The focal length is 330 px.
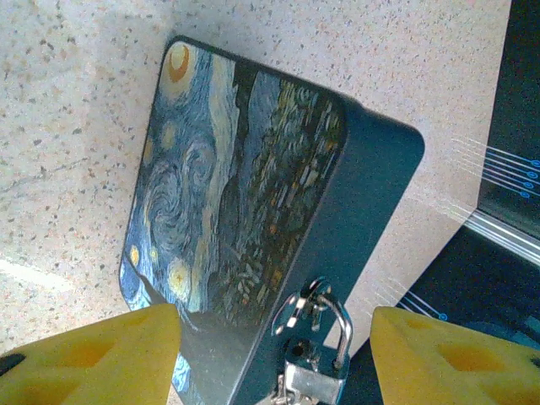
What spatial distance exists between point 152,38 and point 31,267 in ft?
0.488

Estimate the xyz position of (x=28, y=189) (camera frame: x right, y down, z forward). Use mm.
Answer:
(-127, -7, 171)

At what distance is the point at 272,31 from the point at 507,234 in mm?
836

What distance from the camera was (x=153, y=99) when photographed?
18.9cm

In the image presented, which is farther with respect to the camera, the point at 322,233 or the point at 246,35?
the point at 246,35

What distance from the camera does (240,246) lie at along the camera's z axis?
0.443ft

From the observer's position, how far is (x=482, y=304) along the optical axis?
766mm

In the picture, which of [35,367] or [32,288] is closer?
[35,367]

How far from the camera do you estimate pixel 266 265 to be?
125 millimetres

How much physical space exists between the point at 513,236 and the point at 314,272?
2.834ft

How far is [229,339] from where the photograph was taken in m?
0.139

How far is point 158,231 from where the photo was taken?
184 millimetres

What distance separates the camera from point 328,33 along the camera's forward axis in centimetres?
24.6

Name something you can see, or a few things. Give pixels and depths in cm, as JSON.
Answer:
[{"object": "padlock", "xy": [316, 371], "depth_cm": 15.0}]

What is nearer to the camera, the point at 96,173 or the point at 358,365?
the point at 96,173

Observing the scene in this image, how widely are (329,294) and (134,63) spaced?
15.3 centimetres

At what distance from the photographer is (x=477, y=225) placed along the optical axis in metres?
0.835

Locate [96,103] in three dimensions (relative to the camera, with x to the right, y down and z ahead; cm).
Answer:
(-9.1, -5.2, 17.1)
